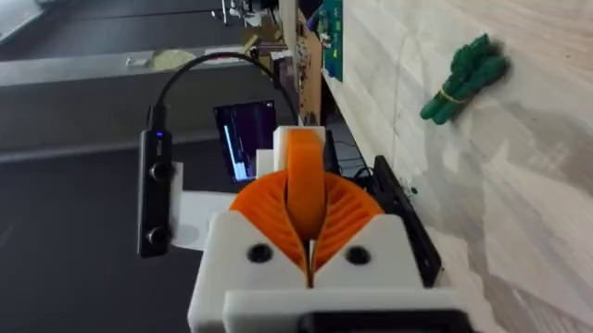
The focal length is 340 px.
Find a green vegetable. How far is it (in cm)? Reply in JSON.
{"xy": [463, 78], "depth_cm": 26.6}
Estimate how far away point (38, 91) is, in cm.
314.1
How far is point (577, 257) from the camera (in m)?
0.208
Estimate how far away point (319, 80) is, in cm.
153.4
